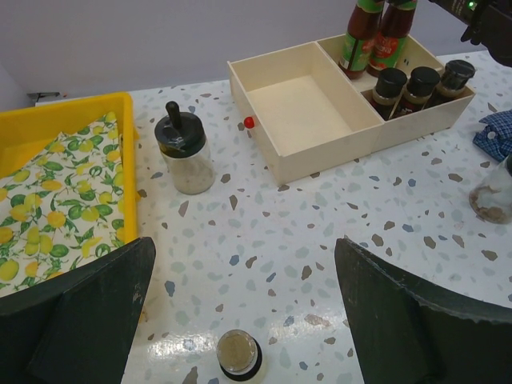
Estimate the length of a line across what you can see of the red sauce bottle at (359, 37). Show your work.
Physical size: about 4.8 cm
Edges: (346, 33), (373, 41)
Apparent size = sqrt((373 - 346)^2 + (41 - 33)^2) = 28 px
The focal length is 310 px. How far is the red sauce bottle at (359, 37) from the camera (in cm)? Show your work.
Distance from the camera = focal length * physical size / apparent size = 310 * 4.8 / 28 = 53.1 cm
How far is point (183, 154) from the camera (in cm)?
39.4
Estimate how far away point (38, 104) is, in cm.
58.8
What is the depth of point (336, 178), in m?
0.49
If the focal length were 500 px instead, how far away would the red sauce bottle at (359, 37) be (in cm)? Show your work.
Distance from the camera = focal length * physical size / apparent size = 500 * 4.8 / 28 = 85.7 cm
